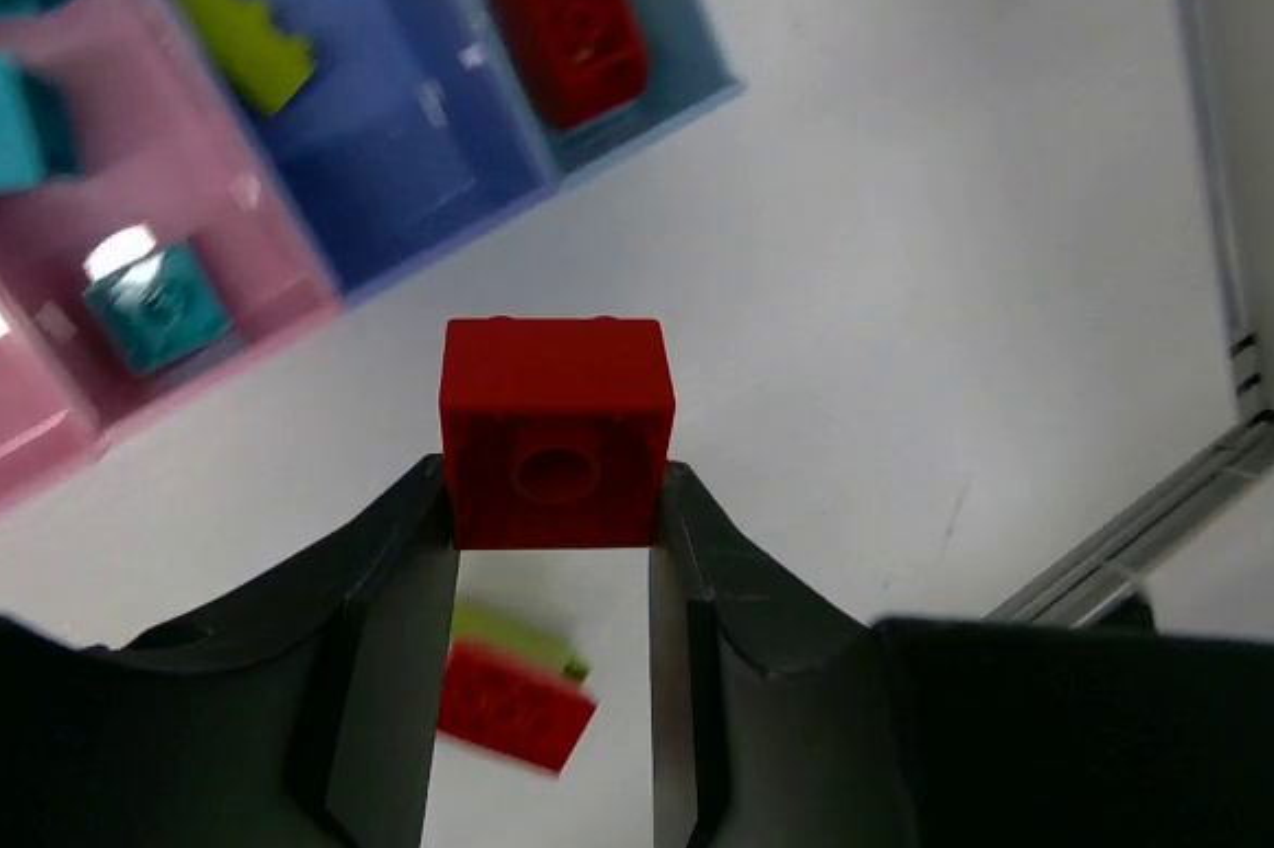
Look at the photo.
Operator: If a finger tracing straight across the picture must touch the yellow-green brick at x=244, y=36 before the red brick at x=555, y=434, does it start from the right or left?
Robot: left
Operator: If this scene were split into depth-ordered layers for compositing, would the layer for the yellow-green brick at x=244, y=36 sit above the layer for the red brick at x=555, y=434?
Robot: no
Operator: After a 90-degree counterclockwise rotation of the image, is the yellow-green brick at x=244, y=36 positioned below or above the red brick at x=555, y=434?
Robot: below
